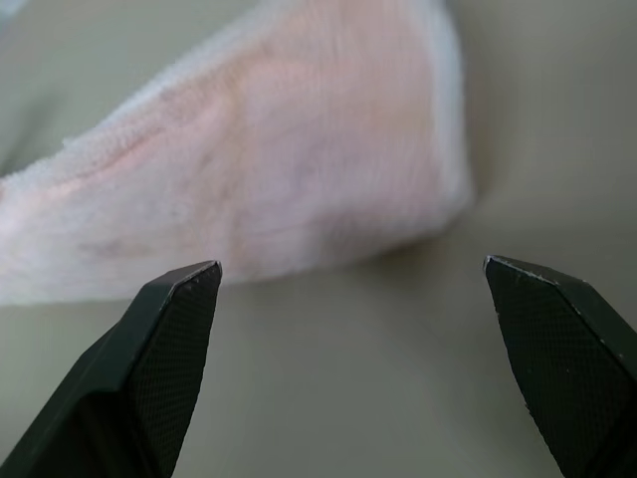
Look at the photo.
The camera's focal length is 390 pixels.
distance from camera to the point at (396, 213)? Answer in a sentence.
The point at (396, 213) lies at roughly 12.6 centimeters from the camera.
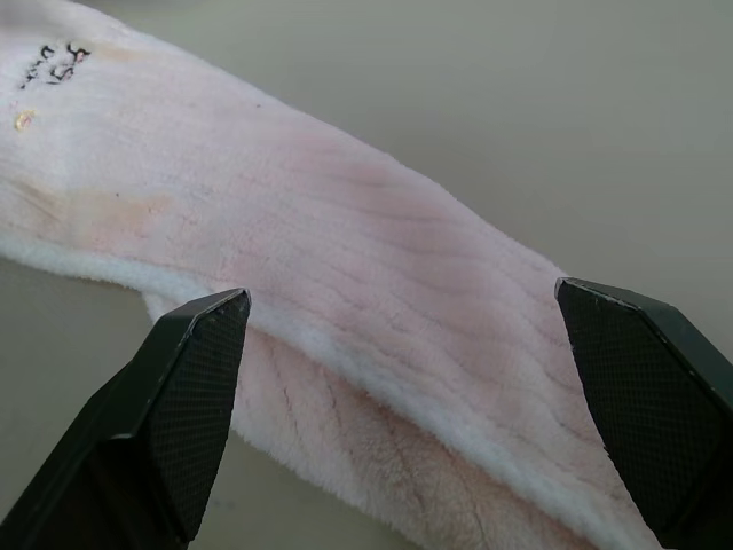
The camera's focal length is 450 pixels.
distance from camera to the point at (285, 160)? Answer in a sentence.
The point at (285, 160) lies at roughly 17.2 centimeters from the camera.
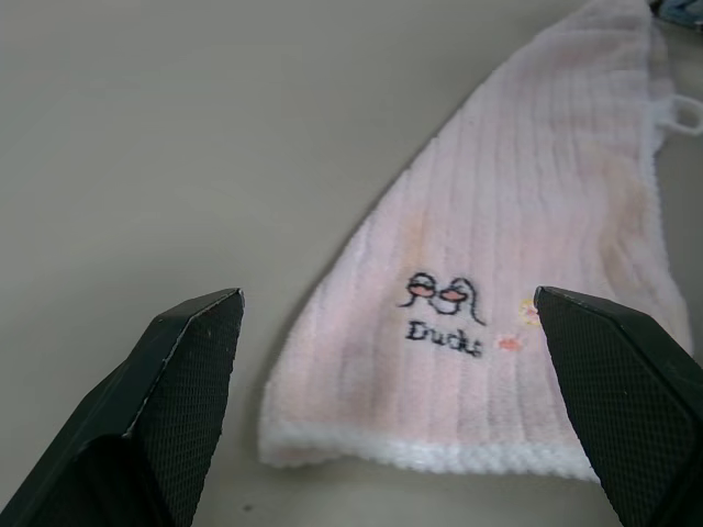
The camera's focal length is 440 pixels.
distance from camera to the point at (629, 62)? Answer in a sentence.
The point at (629, 62) lies at roughly 31.4 centimeters from the camera.
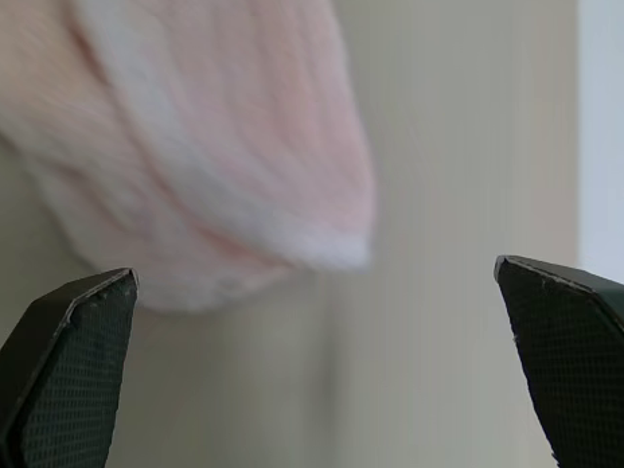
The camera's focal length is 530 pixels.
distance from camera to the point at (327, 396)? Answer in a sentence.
The point at (327, 396) lies at roughly 17.7 centimeters from the camera.
